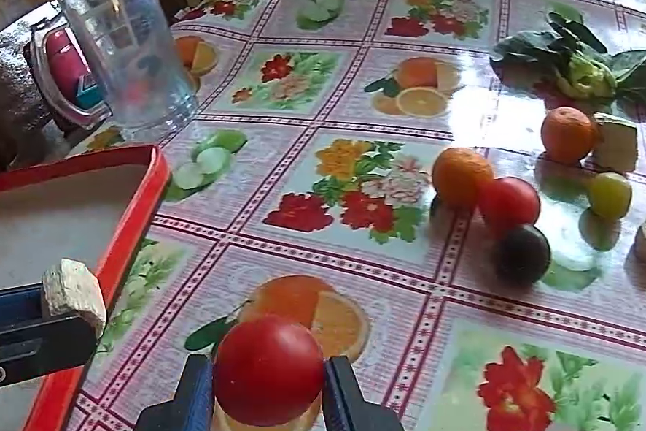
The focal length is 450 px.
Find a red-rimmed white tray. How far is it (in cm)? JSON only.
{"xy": [89, 206], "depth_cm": 32.2}
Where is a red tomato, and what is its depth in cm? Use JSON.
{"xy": [267, 367], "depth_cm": 11.2}
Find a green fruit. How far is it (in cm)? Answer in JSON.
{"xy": [611, 193], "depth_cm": 18.3}
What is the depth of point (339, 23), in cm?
40.1
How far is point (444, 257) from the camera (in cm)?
21.1
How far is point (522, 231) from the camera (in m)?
0.180
